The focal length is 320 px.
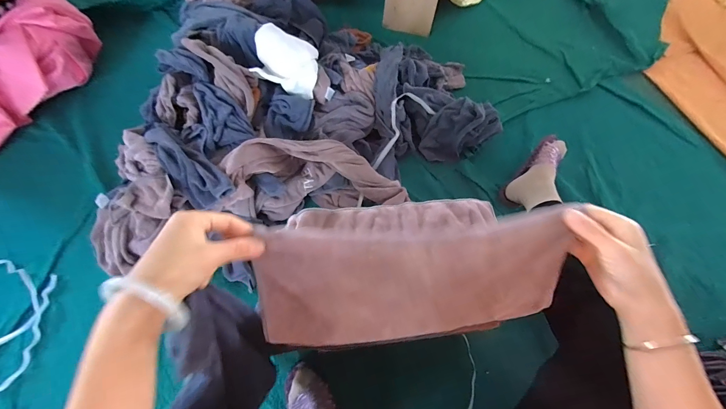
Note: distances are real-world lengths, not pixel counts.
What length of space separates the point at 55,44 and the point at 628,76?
1.693 meters

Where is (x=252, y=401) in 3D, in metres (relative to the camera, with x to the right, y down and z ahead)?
(-0.174, 0.311, 0.500)

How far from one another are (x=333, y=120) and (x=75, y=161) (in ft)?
2.318

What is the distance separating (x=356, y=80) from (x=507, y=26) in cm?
71.6

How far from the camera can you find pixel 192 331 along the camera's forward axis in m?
0.281

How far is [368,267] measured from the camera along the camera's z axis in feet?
1.095

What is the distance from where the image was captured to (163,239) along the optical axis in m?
0.270

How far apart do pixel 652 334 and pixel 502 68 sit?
987mm

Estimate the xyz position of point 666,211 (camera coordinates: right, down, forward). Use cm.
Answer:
(77.0, 1.8, 80.5)

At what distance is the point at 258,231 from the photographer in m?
0.327

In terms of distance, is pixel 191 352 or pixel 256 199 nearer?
pixel 191 352

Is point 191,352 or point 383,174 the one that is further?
point 383,174

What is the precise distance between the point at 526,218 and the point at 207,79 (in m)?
0.704

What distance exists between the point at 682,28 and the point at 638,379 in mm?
1458

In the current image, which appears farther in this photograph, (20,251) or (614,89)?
(614,89)

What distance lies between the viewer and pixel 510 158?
0.892 meters

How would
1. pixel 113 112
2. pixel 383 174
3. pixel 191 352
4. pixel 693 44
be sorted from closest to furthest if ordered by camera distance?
pixel 191 352 < pixel 383 174 < pixel 113 112 < pixel 693 44

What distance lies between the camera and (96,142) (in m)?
0.867

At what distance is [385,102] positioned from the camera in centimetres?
81.0

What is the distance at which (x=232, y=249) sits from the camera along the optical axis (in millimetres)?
300

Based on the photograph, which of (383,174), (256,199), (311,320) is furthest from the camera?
(383,174)

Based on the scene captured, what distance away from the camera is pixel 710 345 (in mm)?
703

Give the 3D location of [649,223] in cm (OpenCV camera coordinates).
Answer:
(71.9, 4.8, 79.8)
